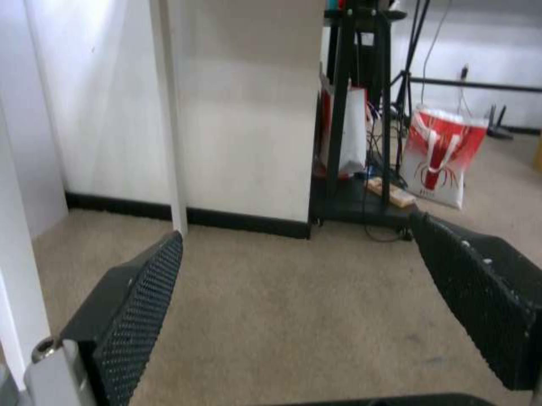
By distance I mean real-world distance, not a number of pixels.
If I drew a straight line from point (x=526, y=296) to point (x=265, y=76), how long would it be? Approx. 0.806 m
What's the depth of point (x=272, y=47) in this frame? Approx. 0.781 m
Could you tell me how far apart point (x=159, y=361) and point (x=435, y=129) really are? Approx. 1.266 m
